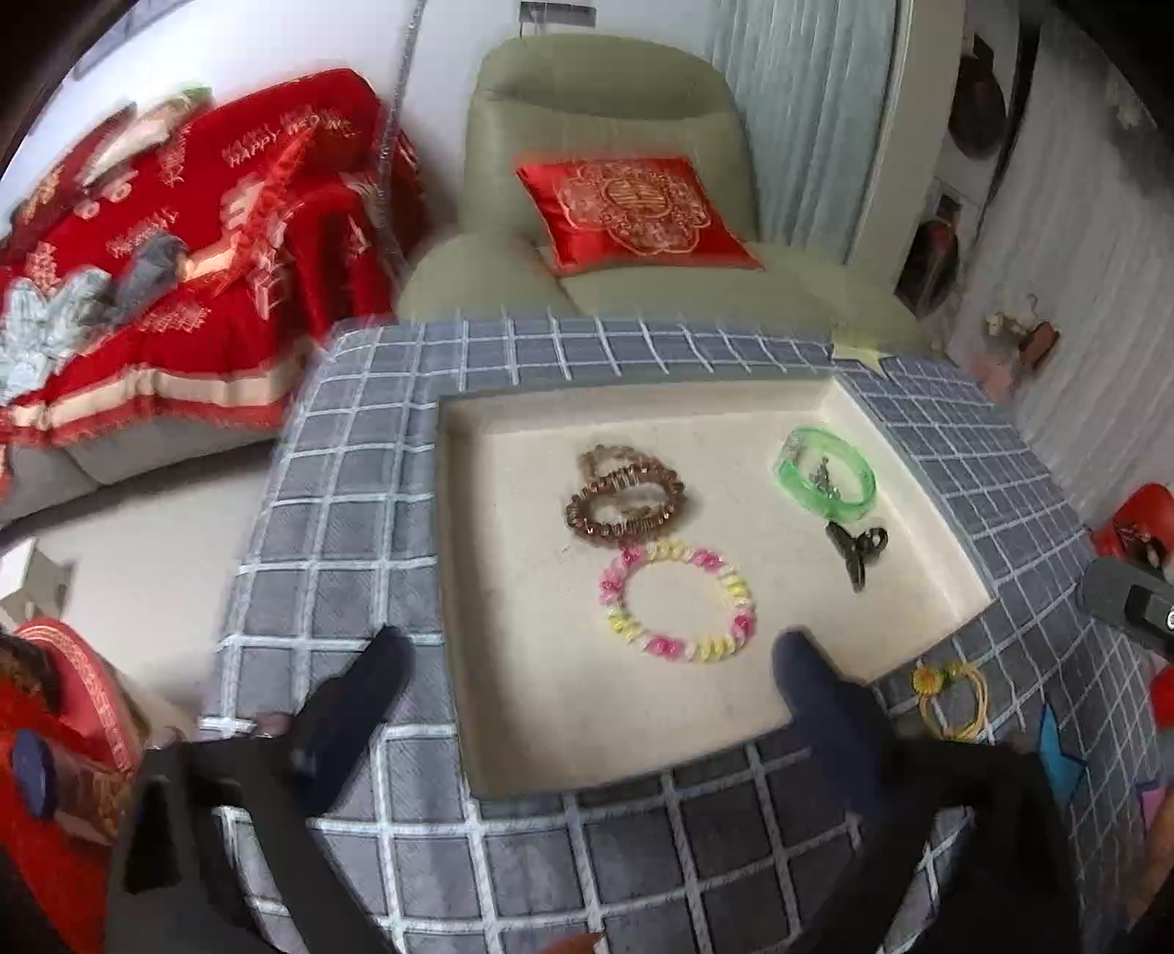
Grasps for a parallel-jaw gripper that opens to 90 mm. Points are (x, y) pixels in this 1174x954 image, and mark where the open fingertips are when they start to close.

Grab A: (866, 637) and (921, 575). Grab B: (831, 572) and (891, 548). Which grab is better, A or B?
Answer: B

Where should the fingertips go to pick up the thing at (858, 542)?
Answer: [[816, 576], [897, 539]]

